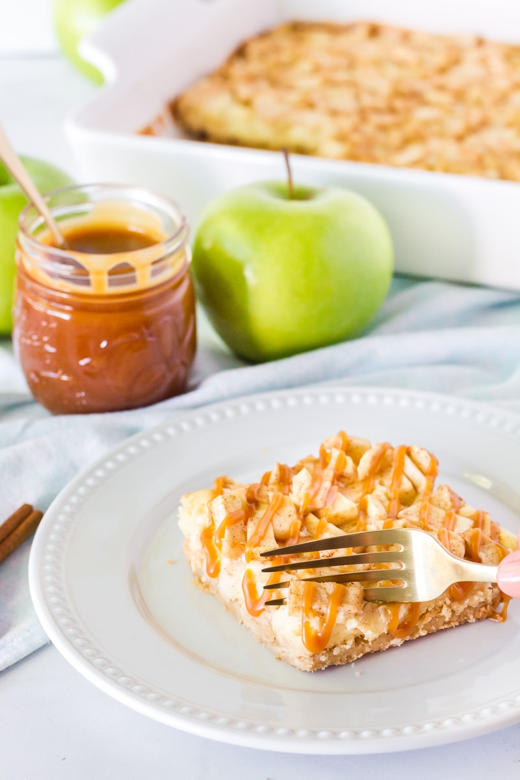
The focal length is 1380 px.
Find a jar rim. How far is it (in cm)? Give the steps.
Pixel: (110, 262)
Endpoints: (17, 240), (187, 237)
Span in the image = sqrt((187 - 17)^2 + (240 - 237)^2) = 170 px
True span: about 6.4 cm
Distance from the camera = focal length * true span / span in the image = 1380 * 6.4 / 170 = 52.0 cm
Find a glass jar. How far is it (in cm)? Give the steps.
Pixel: (104, 301)
Endpoints: (100, 410), (109, 186)
Span in the image = sqrt((109 - 100)^2 + (410 - 186)^2) = 224 px
True span: about 8.6 cm
Distance from the camera = focal length * true span / span in the image = 1380 * 8.6 / 224 = 53.0 cm
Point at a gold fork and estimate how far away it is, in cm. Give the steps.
Pixel: (405, 572)
Endpoints: (260, 554), (496, 570)
Span in the image = sqrt((496 - 260)^2 + (570 - 554)^2) = 237 px
True span: about 7.2 cm
Distance from the camera = focal length * true span / span in the image = 1380 * 7.2 / 237 = 41.9 cm
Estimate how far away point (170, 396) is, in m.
0.555
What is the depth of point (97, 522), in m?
0.474
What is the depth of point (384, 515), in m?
0.444
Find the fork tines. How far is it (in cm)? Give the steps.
Pixel: (343, 560)
Endpoints: (262, 569), (401, 554)
Span in the image = sqrt((401 - 262)^2 + (569 - 554)^2) = 140 px
True span: about 4.3 cm
Distance from the camera = focal length * true span / span in the image = 1380 * 4.3 / 140 = 42.4 cm
